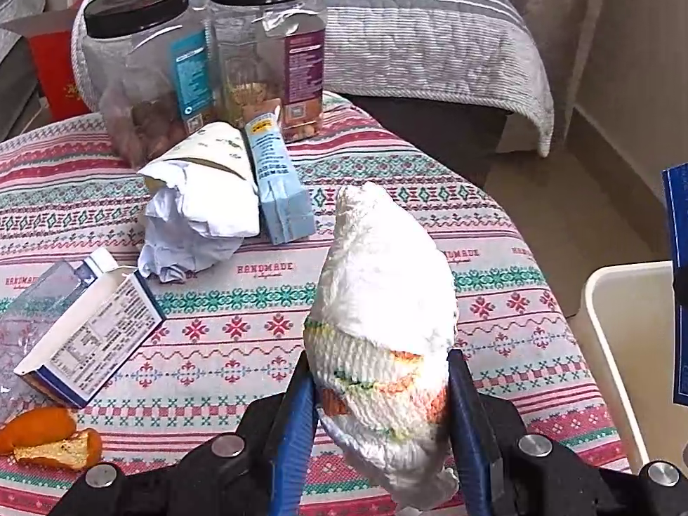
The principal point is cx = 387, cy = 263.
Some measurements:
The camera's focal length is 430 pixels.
Tell me the coordinates of the crumpled white tissue wad in the camera's frame of reference, where the axes are x right, y up, z forward, in cm. -> (0.0, -1.3, 10.0)
